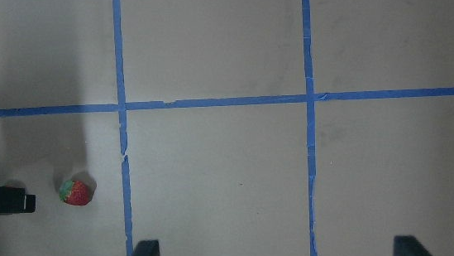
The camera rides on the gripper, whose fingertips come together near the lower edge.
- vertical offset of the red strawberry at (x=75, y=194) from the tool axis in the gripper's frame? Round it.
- Move the gripper 8 centimetres down.
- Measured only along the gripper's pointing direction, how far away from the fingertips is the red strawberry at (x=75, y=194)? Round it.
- Approx. 31 centimetres.
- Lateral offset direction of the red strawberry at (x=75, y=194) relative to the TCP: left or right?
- My answer: left.
